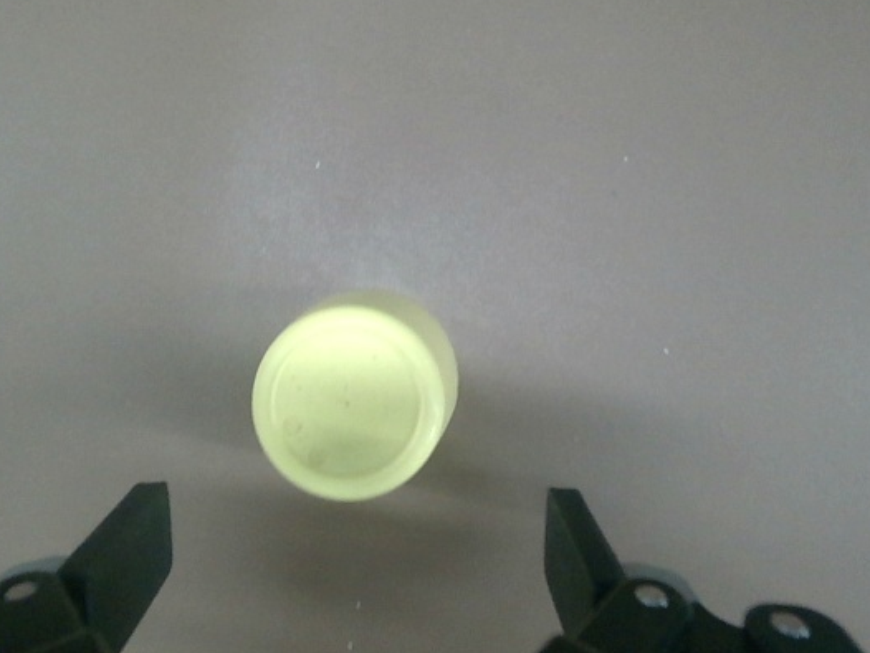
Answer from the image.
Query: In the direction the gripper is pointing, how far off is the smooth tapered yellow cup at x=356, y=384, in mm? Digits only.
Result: 20
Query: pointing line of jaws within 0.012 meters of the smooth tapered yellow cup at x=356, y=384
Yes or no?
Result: No
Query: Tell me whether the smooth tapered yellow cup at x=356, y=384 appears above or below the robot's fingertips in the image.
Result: Above
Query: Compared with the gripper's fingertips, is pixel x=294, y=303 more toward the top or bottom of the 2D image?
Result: Top
